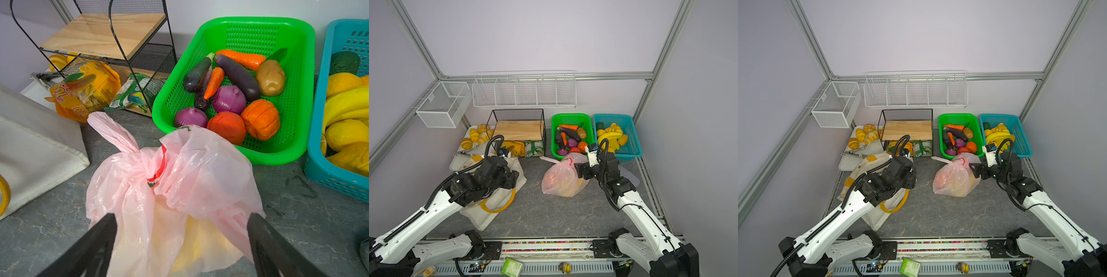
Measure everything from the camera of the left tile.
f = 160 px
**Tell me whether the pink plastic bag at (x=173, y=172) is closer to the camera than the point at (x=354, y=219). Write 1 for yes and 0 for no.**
1

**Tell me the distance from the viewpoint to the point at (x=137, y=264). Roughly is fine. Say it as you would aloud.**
Fifteen centimetres.

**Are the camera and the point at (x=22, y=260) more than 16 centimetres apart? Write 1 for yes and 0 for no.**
1

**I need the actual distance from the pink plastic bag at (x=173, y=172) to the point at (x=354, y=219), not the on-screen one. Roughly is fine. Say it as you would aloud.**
Thirty centimetres.

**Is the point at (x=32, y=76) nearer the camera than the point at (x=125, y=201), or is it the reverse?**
The point at (x=125, y=201).

